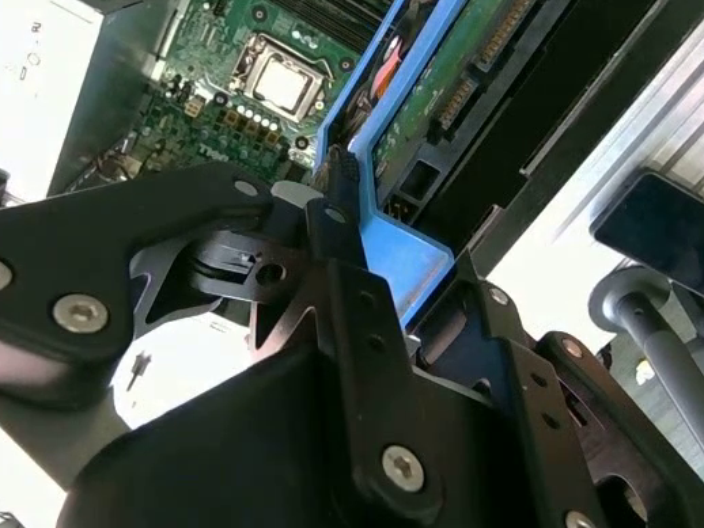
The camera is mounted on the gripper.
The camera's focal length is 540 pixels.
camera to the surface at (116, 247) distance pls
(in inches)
~3.1 in.
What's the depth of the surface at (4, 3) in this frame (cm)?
~26.6 cm.
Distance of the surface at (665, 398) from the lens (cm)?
~186.9 cm.
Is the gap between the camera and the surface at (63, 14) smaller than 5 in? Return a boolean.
False
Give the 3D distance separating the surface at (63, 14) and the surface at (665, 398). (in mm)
~2105 mm.
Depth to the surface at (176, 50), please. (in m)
~0.414 m.
